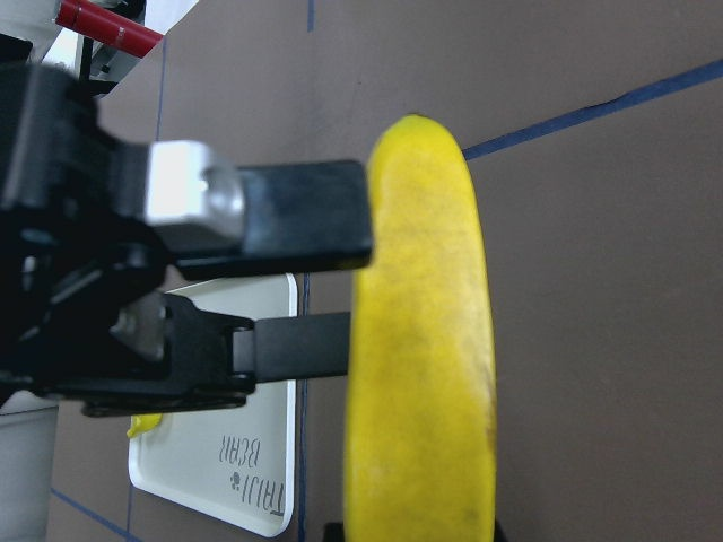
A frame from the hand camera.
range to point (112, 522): 78.7 cm
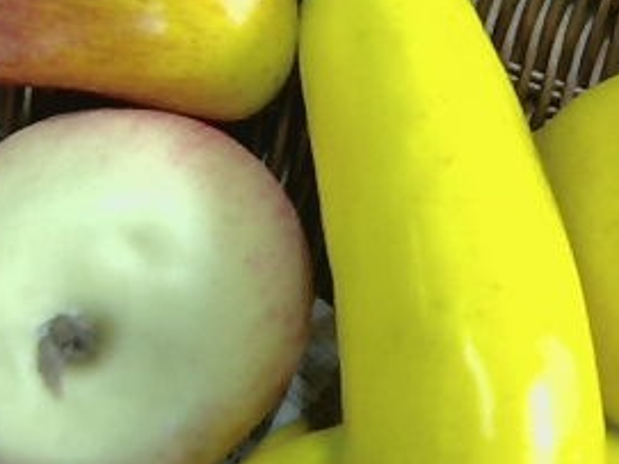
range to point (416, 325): 16.9 cm
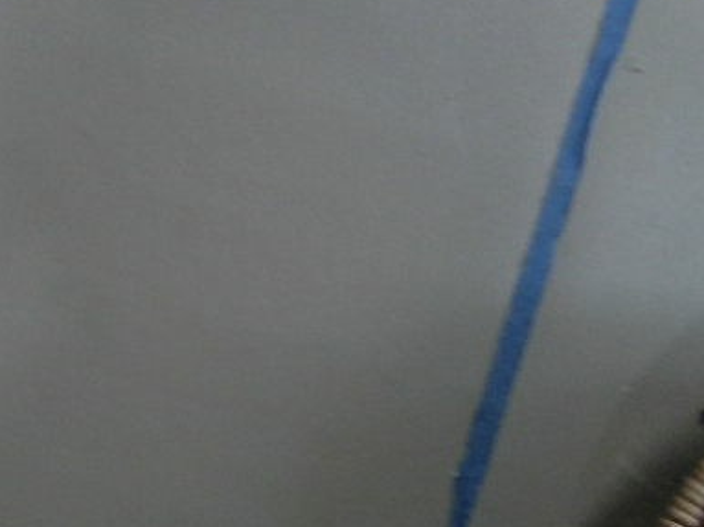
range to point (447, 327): 30.2 cm
